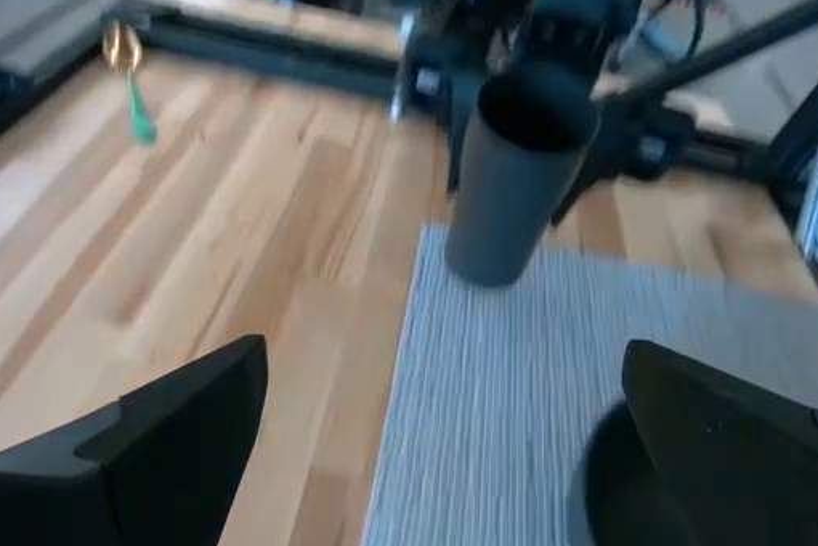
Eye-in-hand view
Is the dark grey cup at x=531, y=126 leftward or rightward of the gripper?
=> From what I can see, right.
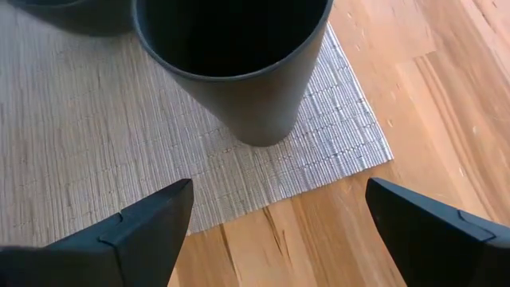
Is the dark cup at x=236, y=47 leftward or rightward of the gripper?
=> From what I can see, left.
